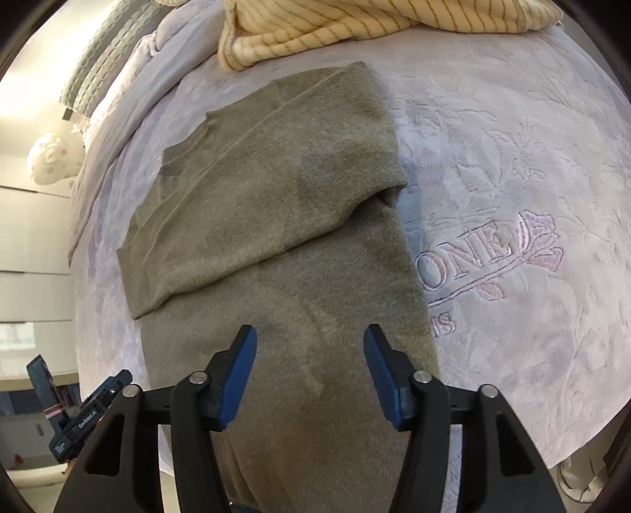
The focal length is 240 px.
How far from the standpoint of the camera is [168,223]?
0.881 feet

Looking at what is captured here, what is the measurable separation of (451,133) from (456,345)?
0.180 meters

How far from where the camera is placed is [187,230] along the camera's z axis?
0.252 m

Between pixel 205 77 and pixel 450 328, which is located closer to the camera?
pixel 450 328

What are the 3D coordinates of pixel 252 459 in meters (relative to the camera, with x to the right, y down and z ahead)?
(-0.057, 0.191, 0.178)

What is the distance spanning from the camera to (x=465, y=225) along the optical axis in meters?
0.157

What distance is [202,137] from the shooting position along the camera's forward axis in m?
0.254

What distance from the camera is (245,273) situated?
0.211 meters

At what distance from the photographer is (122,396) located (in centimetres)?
5.5

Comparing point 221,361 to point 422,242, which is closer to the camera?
point 221,361

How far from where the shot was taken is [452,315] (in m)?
0.152

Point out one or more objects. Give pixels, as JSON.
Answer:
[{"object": "grey quilted pillow", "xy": [102, 59]}]

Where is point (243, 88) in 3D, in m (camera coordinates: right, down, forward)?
(-0.085, -0.227, 0.239)

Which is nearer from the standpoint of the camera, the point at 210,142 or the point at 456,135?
the point at 456,135

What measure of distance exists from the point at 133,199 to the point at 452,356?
1.694 feet

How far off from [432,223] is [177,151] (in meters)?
0.324

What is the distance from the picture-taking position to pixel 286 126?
19.8 cm

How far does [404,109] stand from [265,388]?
11.14 inches
